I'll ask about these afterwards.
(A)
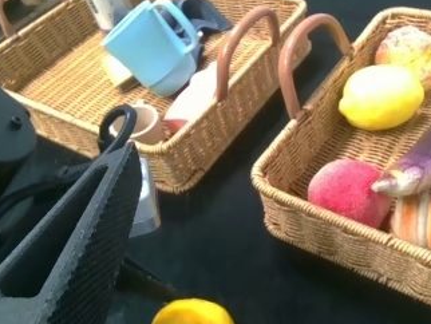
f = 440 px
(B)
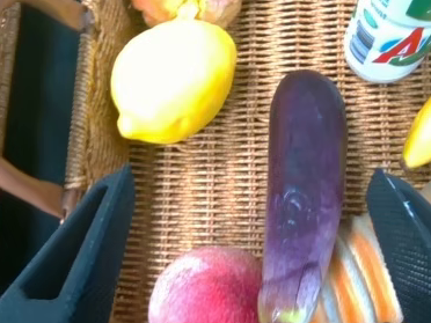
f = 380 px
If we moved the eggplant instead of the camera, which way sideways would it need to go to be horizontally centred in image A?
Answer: left
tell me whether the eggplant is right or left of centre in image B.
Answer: right
